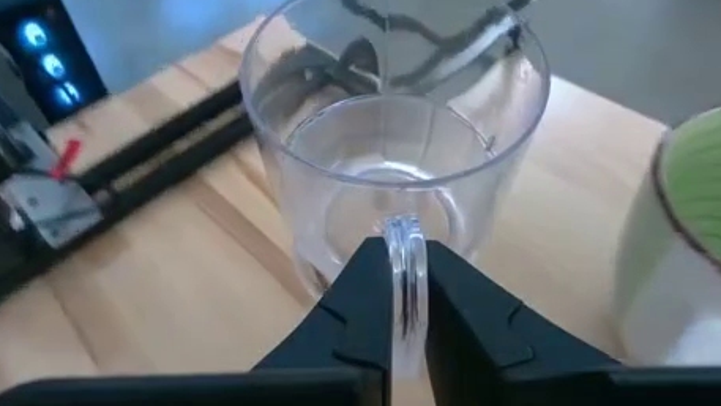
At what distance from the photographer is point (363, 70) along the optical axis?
0.551 ft

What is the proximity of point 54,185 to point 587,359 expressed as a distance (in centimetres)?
54.7

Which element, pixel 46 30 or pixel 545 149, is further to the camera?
pixel 46 30

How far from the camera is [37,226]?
1.525 feet

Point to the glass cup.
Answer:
[393,128]

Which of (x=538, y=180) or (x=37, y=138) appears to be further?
(x=37, y=138)

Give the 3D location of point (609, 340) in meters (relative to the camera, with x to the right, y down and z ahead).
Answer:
(0.114, 0.063, 0.235)

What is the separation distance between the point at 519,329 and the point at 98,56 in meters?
2.550

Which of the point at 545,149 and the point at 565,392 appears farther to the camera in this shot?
the point at 545,149

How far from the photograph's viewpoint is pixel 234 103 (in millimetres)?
580

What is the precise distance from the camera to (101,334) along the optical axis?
1.397ft

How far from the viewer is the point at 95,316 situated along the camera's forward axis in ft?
1.430

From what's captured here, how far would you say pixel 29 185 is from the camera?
0.495m

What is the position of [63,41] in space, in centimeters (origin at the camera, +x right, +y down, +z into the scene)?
(-101.2, -54.9, 171.8)

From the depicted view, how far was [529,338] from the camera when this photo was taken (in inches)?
2.62

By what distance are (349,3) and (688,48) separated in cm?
225.7

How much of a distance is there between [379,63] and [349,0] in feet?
0.077

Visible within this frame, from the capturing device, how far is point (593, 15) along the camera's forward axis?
211.6cm
